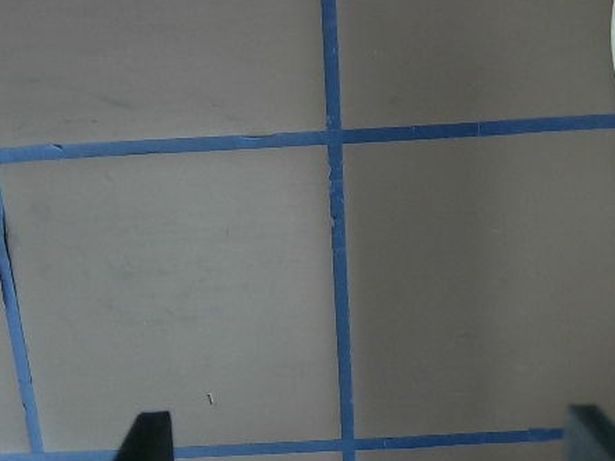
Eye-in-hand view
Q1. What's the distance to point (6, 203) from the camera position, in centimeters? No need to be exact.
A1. Depth: 45 centimeters.

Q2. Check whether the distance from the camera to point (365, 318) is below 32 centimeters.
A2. Nope

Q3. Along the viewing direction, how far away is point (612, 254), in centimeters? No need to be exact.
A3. Its depth is about 45 centimeters.

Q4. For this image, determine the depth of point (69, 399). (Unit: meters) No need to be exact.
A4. About 0.49 meters from the camera.

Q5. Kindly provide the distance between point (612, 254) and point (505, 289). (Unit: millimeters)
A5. Approximately 79 millimeters.

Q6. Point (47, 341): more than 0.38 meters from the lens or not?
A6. Yep

